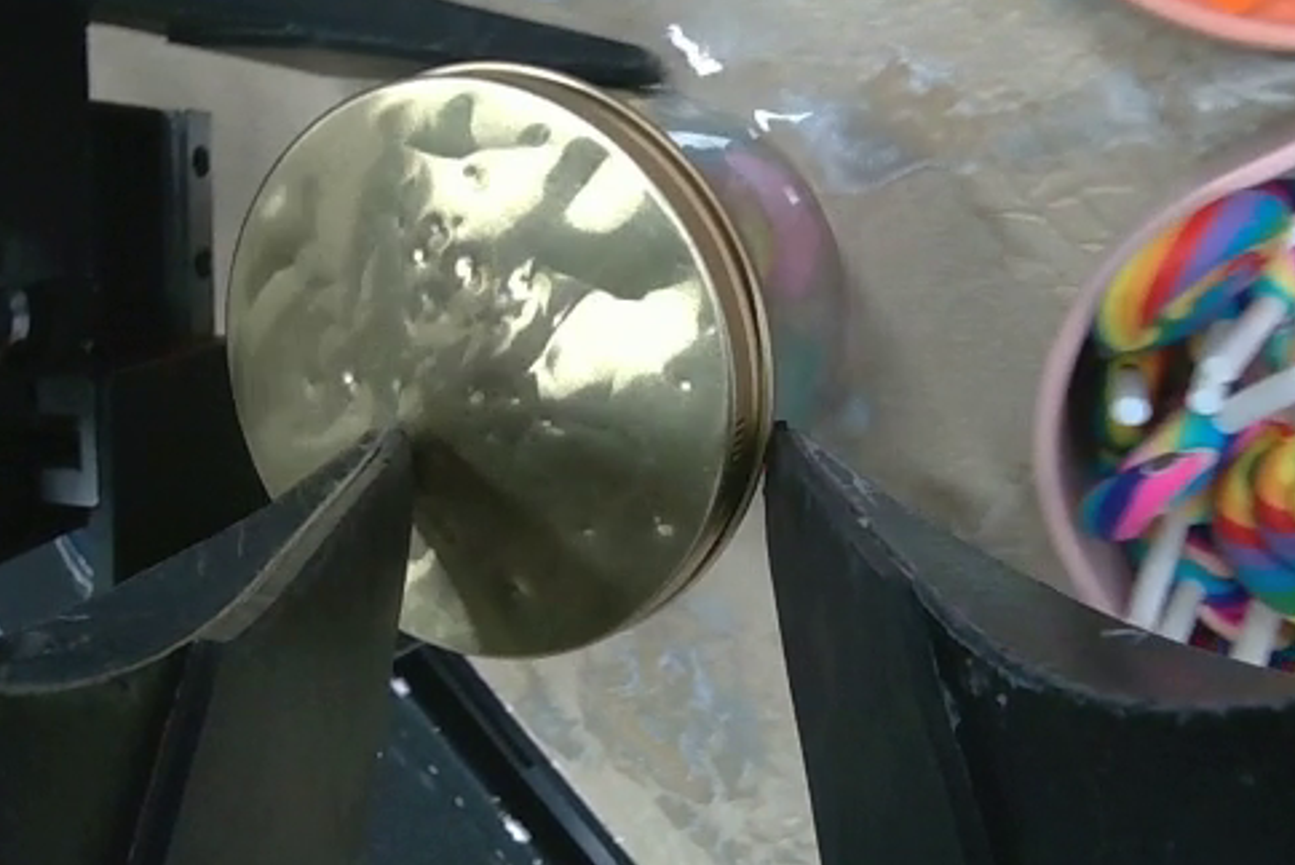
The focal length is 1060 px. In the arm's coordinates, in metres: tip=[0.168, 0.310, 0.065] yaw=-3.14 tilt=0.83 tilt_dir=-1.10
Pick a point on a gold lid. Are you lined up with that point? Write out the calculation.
Gold lid: at (488, 263)
Going straight down, the gripper lands at: (586, 445)
Offset right in the picture ~ -0.008 m
Offset up in the picture ~ 0.027 m
Picture right, in the arm's axes = (cos(yaw), sin(yaw)) = (cos(-3.14), sin(-3.14)) = (-1.000, -0.002)
Picture up, in the arm's axes = (-sin(yaw), cos(yaw)) = (0.002, -1.000)
Move = offset right * picture right + offset up * picture up = -0.008 * (-1.000, -0.002) + 0.027 * (0.002, -1.000) = (0.008, -0.027) m
Goal = tip + move = (0.168, 0.310) + (0.008, -0.027) = (0.176, 0.283) m
Length of the move = sqrt(0.008**2 + (-0.027)**2) = 0.028 m
Lined up (within 0.02 m)? 0.028 >= 0.02, so no
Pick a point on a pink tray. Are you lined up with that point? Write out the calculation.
Pink tray: at (1280, 28)
Going straight down, the gripper lands at: (586, 445)
Offset right in the picture ~ 0.080 m
Offset up in the picture ~ 0.055 m
Picture right, in the arm's axes = (cos(yaw), sin(yaw)) = (cos(-3.14), sin(-3.14)) = (-1.000, -0.002)
Picture up, in the arm's axes = (-sin(yaw), cos(yaw)) = (0.002, -1.000)
Move = offset right * picture right + offset up * picture up = 0.080 * (-1.000, -0.002) + 0.055 * (0.002, -1.000) = (-0.080, -0.055) m
Goal = tip + move = (0.168, 0.310) + (-0.080, -0.055) = (0.088, 0.255) m
Length of the move = sqrt((-0.080)**2 + (-0.055)**2) = 0.097 m
Lined up (within 0.02 m)? 0.097 >= 0.02, so no
